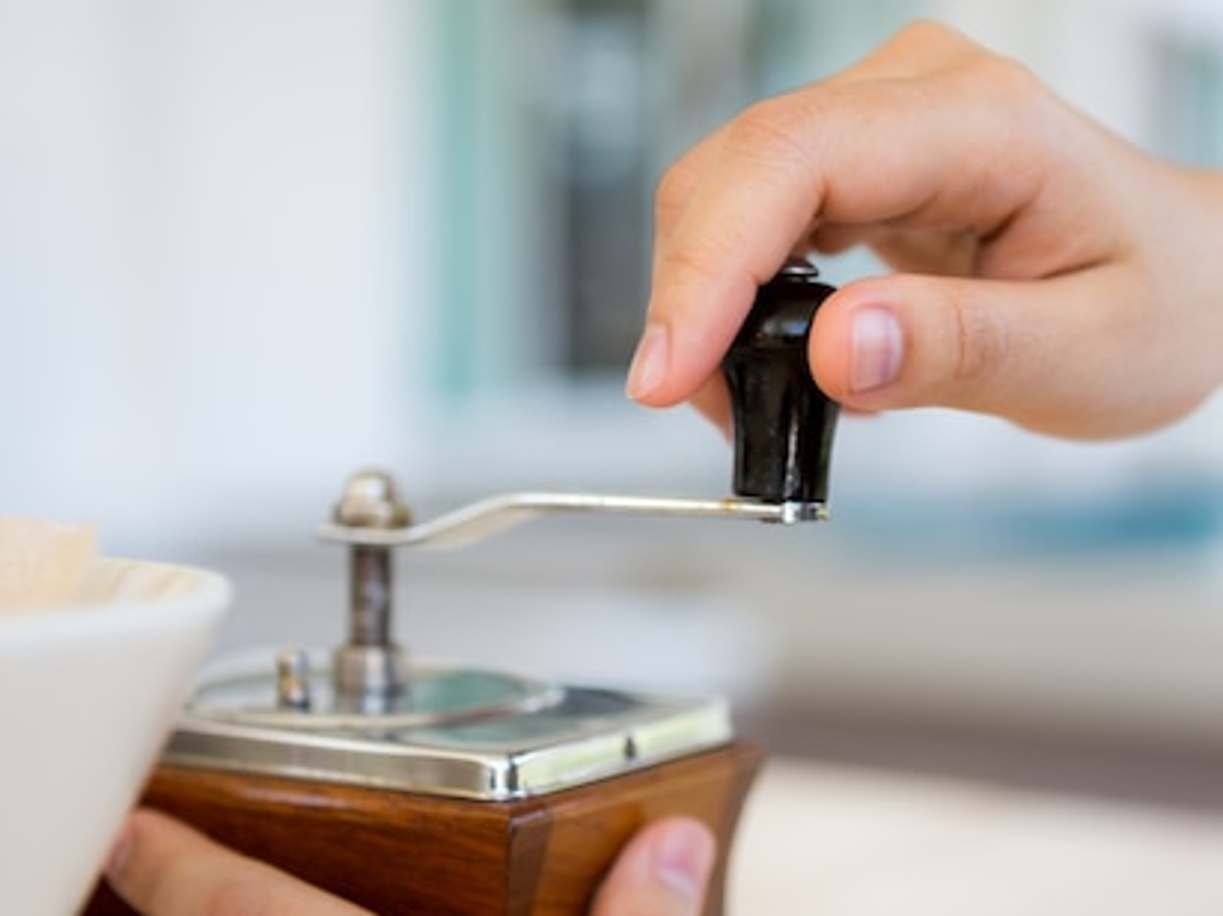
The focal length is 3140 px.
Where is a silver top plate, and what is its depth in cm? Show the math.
Position in the image: (468, 747)
Opposite edges: (165, 759), (730, 736)
Size in the image = √((730 − 165)² + (759 − 736)²) = 565 px
True size ≈ 9.1 cm
Distance = focal length × true size / size in the image = 3140 × 9.1 / 565 = 50.6 cm
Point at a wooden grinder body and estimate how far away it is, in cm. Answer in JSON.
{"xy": [418, 878], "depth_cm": 49.1}
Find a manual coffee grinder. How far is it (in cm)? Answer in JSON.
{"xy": [471, 742], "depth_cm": 49.5}
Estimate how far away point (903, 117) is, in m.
0.542
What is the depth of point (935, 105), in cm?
54.7
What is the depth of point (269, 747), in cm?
50.5
